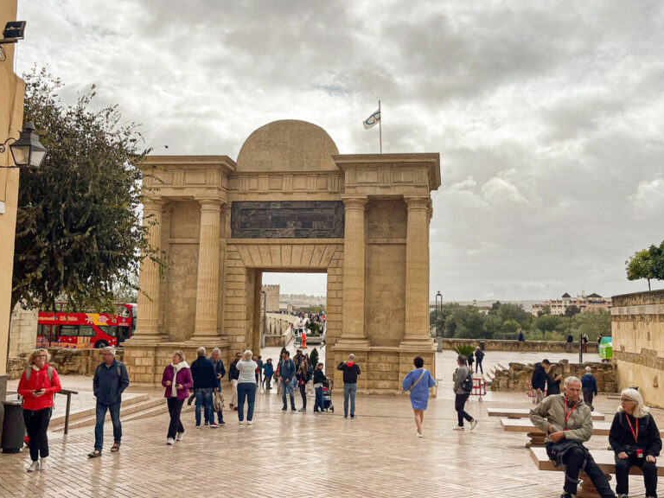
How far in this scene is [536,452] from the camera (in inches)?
291

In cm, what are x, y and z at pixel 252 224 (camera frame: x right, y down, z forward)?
(-292, -92, 2328)

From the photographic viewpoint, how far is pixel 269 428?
12.9 metres

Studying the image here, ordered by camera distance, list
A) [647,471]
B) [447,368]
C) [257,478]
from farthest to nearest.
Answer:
[447,368], [257,478], [647,471]

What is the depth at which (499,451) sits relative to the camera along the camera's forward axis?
33.3ft

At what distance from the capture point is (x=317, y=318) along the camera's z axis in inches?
2869

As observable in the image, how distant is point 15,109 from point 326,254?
44.1 feet

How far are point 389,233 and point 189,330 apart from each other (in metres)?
8.07

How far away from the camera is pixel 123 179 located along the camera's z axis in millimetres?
13290

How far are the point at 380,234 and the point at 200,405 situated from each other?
1127 cm

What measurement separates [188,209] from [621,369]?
18644 millimetres

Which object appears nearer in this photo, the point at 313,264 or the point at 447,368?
the point at 313,264

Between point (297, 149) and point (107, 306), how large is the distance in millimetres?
11277

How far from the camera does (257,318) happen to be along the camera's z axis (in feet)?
80.8

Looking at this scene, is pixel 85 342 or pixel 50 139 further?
pixel 85 342

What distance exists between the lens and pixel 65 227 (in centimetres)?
1207

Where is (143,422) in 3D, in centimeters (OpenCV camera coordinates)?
(-407, 374, 1367)

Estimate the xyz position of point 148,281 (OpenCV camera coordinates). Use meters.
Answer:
(-6.62, 1.17, 22.83)

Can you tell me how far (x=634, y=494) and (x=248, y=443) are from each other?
20.7ft

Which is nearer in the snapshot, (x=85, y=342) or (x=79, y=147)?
(x=79, y=147)

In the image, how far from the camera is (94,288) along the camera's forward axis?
13353 millimetres

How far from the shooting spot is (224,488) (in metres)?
7.52

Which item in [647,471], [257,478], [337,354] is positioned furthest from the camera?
[337,354]
